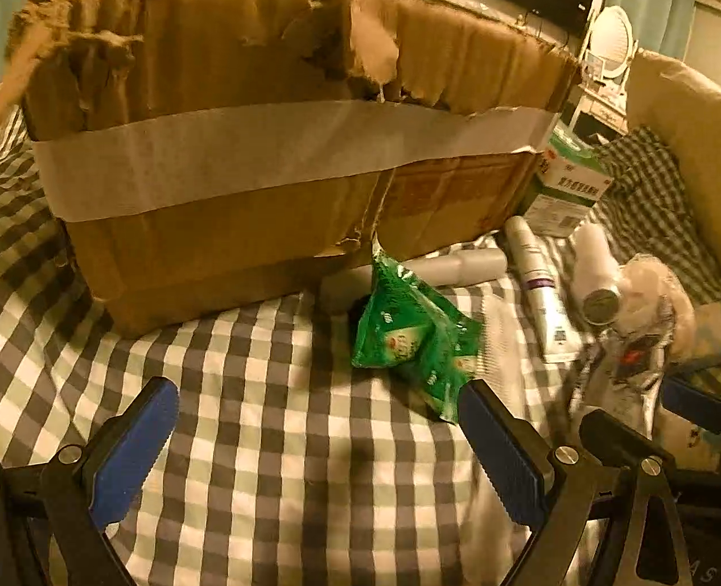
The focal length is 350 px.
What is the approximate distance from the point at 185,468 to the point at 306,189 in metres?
0.116

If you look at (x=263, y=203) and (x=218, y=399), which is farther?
(x=218, y=399)

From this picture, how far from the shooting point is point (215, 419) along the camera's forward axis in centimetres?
12.8

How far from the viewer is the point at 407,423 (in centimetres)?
14.8

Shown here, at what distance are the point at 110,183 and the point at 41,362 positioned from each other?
78mm

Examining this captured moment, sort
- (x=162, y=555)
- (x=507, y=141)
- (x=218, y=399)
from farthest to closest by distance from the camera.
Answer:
(x=507, y=141) > (x=218, y=399) > (x=162, y=555)

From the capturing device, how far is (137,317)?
12.5 cm

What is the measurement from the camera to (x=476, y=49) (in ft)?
0.304

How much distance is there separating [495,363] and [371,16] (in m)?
0.169

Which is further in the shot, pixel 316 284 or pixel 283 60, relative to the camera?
pixel 316 284

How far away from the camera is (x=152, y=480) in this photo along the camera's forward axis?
0.104 metres

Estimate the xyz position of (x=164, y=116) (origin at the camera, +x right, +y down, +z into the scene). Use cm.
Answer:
(-4.6, -4.3, 6.7)

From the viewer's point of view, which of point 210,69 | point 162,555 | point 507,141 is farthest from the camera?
point 507,141

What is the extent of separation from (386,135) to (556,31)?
221.2 centimetres

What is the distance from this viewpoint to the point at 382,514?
12.0 cm

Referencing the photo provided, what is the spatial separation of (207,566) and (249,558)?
17 millimetres

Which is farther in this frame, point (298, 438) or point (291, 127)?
point (298, 438)

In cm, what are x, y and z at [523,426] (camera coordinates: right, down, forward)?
(4.5, 3.6, 8.3)

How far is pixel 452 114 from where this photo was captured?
11.7 centimetres

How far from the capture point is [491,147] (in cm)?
15.4

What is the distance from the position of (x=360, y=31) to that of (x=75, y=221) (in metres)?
0.093

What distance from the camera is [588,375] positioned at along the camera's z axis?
17.0 centimetres

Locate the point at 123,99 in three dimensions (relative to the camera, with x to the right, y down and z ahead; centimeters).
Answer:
(-5.3, -4.4, 5.7)
